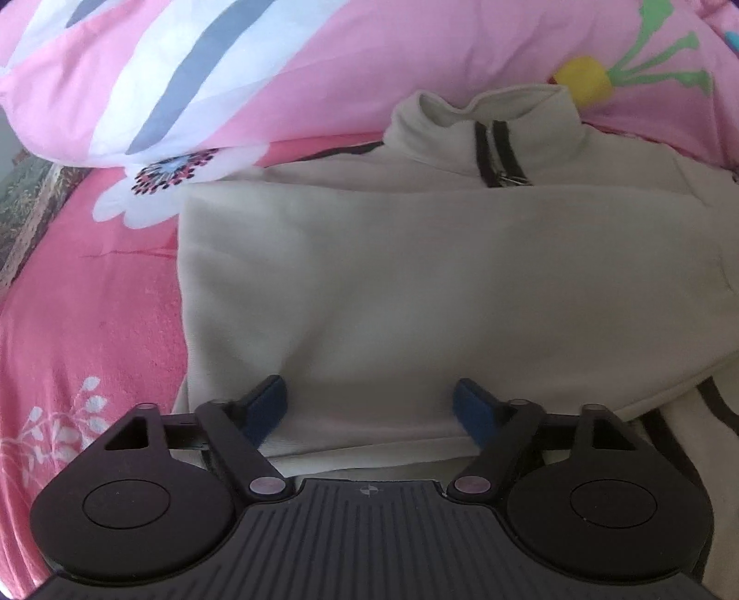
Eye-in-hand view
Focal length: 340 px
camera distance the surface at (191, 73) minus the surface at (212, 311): 2.6in
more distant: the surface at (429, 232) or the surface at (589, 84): The surface at (589, 84)
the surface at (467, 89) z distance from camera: 9.8in
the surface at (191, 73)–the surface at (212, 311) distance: 9.1in
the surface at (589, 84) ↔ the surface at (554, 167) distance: 4.3in
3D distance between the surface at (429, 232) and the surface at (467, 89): 6.6in
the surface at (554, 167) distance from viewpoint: 9.1in
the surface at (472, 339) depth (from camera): 5.9in
